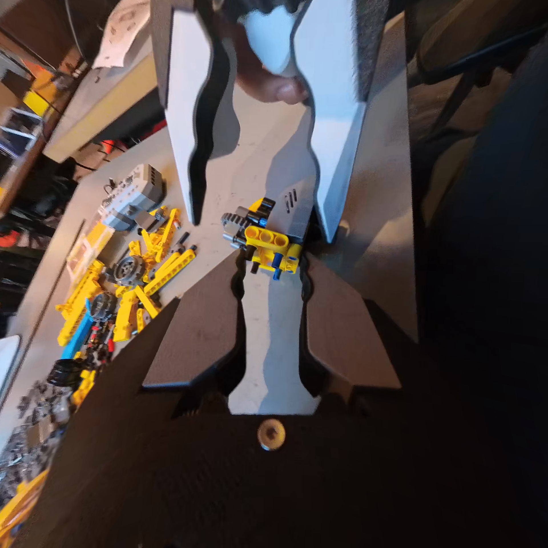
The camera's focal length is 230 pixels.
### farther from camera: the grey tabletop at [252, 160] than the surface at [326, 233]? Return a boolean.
True

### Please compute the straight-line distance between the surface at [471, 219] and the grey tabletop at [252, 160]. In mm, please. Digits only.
202

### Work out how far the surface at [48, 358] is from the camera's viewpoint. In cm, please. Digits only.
34.6

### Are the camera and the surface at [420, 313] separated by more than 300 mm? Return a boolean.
False

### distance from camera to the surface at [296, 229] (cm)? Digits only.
12.0

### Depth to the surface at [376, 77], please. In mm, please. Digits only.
196

